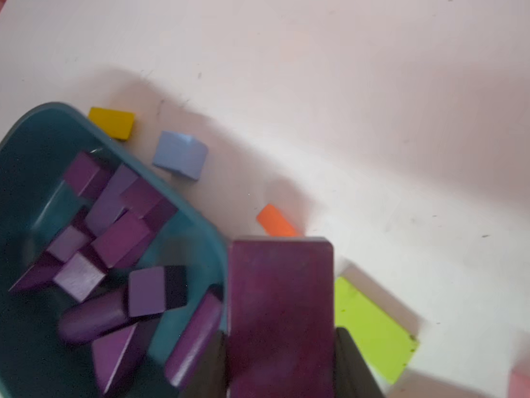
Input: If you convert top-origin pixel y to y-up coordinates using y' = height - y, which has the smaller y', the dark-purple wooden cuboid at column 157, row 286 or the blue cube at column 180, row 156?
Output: The dark-purple wooden cuboid.
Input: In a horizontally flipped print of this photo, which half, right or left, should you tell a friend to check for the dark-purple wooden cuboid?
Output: Right.
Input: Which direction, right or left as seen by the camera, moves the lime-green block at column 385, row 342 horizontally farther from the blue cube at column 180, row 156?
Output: Right.
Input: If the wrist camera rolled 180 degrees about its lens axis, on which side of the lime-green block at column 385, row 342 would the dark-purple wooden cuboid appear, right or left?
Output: Right.
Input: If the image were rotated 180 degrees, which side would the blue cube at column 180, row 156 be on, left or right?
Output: Right.
